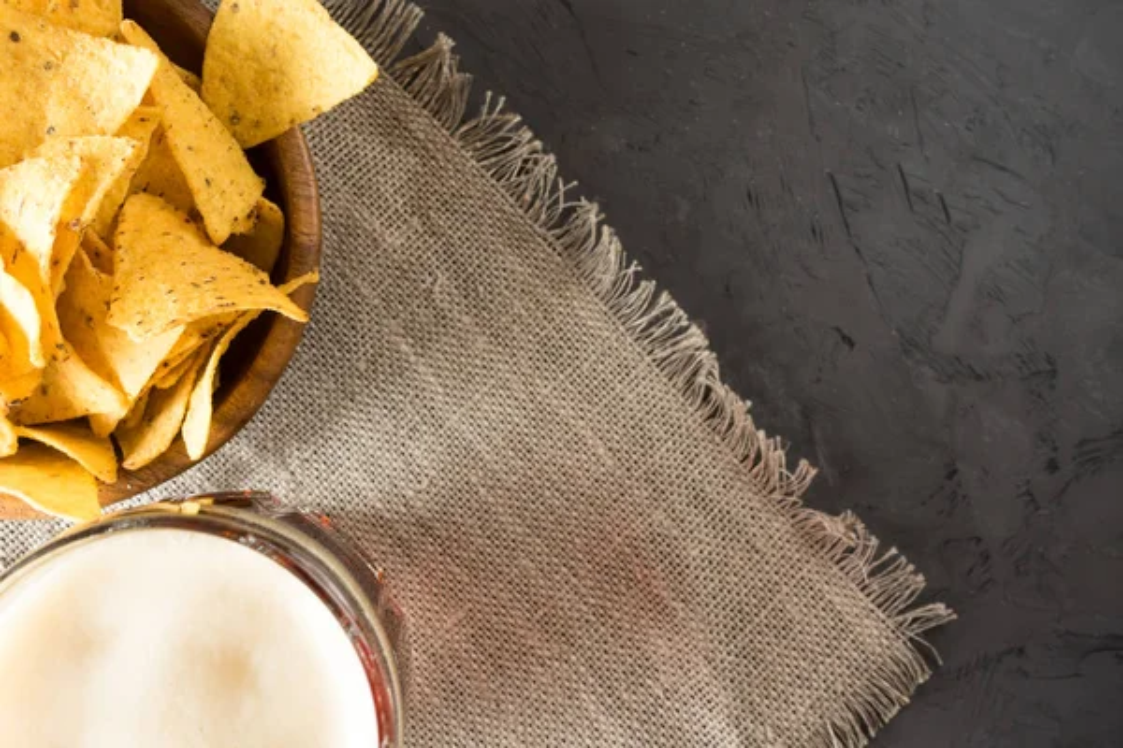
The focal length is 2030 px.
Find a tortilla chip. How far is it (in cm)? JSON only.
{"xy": [203, 150], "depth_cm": 45.8}
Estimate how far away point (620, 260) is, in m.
0.55
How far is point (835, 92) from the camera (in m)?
0.56
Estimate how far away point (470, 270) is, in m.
0.54
